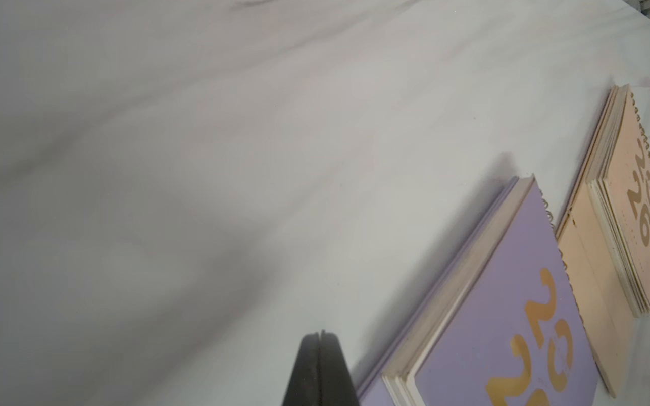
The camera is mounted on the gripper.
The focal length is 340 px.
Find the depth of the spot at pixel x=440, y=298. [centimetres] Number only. 16
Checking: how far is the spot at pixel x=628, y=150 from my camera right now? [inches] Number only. 12
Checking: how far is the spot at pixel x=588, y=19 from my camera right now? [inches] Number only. 12
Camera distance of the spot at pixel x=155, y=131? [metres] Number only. 0.09
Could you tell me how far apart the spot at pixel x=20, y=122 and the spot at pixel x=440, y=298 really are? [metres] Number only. 0.16
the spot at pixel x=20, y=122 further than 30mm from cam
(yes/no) yes
